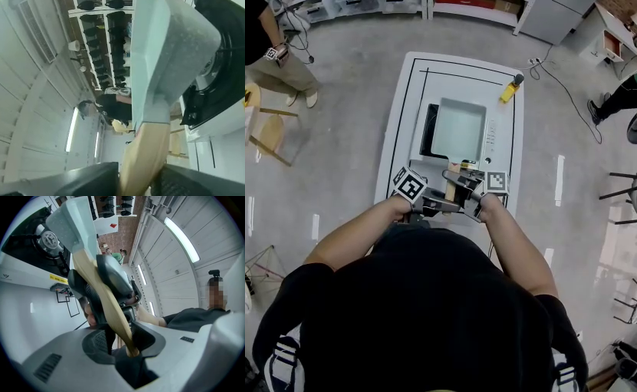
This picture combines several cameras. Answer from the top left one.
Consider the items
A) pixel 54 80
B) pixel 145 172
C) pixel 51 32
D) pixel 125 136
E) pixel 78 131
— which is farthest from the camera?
pixel 125 136

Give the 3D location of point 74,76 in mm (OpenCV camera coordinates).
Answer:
(-1470, -665, 3319)

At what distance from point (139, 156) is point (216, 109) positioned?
0.431 feet

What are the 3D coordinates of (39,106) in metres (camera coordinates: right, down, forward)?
(-1.662, 0.132, 1.997)

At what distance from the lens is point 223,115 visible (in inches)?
4.28

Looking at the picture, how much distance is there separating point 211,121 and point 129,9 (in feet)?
5.464

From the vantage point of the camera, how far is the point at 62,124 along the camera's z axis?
2.787 meters

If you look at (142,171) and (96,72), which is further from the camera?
(96,72)

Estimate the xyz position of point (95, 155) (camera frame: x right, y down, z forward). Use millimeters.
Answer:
(-1087, 2180, 3909)

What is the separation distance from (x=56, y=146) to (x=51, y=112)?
851mm

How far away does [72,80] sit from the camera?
10.795 feet

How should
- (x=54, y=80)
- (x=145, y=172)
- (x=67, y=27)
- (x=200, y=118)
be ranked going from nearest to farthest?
(x=145, y=172), (x=200, y=118), (x=67, y=27), (x=54, y=80)

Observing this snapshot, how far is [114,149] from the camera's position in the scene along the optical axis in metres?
4.093

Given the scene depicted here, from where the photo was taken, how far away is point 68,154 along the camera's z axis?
2932 millimetres

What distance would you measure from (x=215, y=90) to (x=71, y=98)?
3.551m

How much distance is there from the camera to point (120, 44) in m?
1.809

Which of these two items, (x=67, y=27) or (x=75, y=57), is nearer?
(x=67, y=27)

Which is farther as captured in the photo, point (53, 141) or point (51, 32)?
point (53, 141)

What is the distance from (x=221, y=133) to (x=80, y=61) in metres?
2.691

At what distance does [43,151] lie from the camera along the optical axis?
1965mm

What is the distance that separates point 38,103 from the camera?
6.512 ft

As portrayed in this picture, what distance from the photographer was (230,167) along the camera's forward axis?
12.8 centimetres

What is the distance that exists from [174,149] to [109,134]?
3325mm
